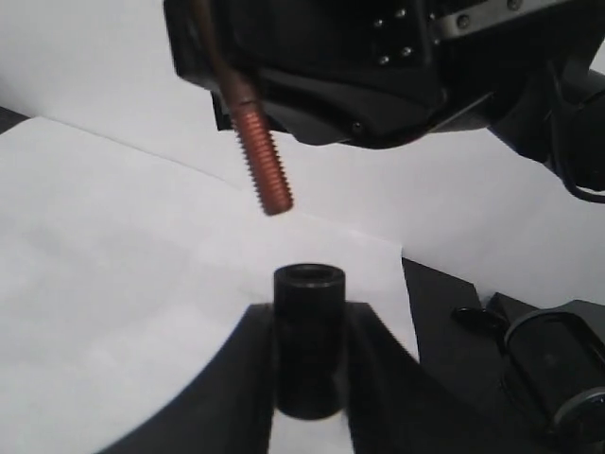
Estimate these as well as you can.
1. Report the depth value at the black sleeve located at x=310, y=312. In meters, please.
0.103 meters.
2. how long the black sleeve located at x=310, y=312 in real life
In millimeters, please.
35 millimeters.
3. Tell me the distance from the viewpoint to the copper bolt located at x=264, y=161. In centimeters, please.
12.9 centimeters.
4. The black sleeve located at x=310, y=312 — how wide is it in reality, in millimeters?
15 millimeters.
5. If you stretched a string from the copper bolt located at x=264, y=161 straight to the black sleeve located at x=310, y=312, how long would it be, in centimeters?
4.6 centimeters.
